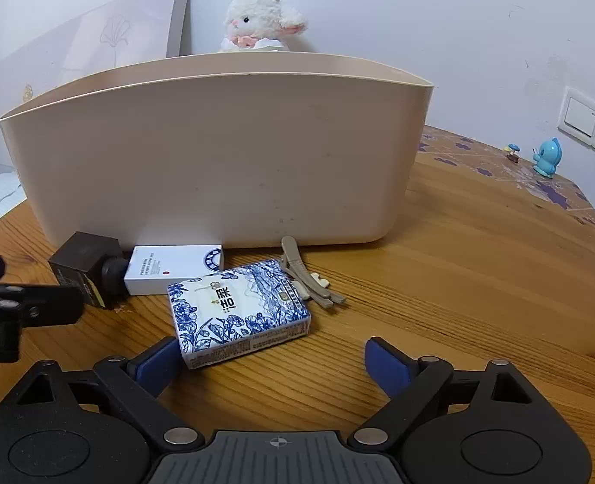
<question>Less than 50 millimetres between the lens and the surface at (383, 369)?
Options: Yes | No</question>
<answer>No</answer>
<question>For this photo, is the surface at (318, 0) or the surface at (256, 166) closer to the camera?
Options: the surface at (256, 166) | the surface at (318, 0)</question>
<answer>the surface at (256, 166)</answer>
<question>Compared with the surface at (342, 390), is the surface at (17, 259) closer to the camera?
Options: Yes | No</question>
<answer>No</answer>
